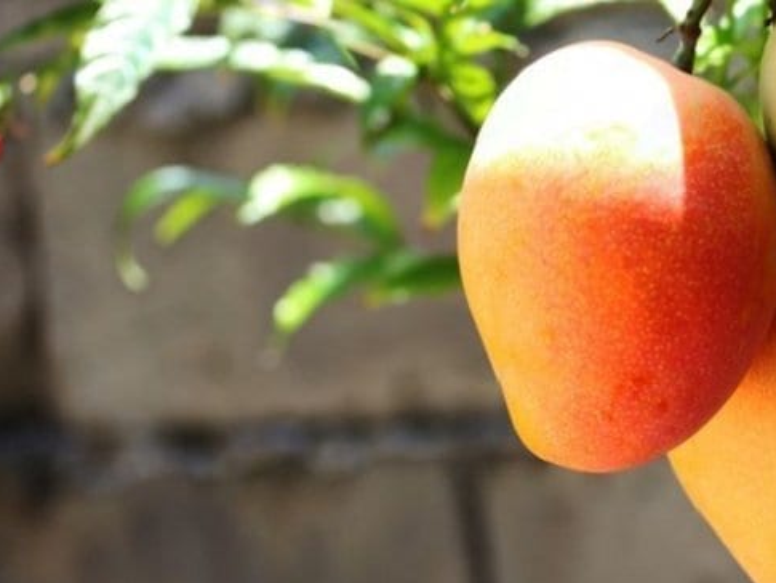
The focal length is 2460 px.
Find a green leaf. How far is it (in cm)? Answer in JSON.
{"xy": [264, 64], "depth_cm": 74.3}
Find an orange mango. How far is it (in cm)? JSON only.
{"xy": [618, 253], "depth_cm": 55.2}
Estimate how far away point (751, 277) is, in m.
0.561
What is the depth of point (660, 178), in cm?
55.7
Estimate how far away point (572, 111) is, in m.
0.561
